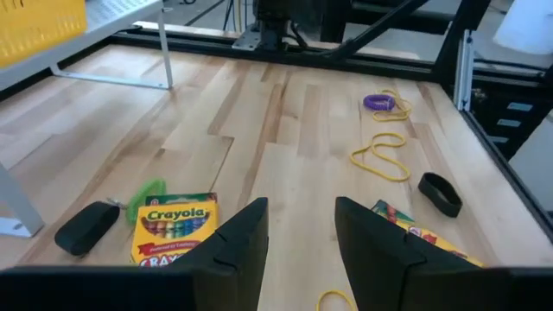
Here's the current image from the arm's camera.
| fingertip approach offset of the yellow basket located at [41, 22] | 15.3 cm |
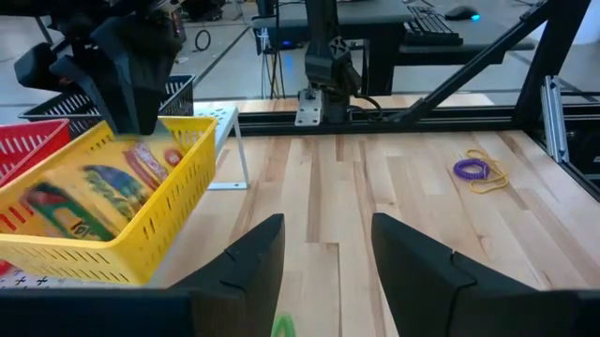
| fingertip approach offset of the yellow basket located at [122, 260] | 4.6 cm |
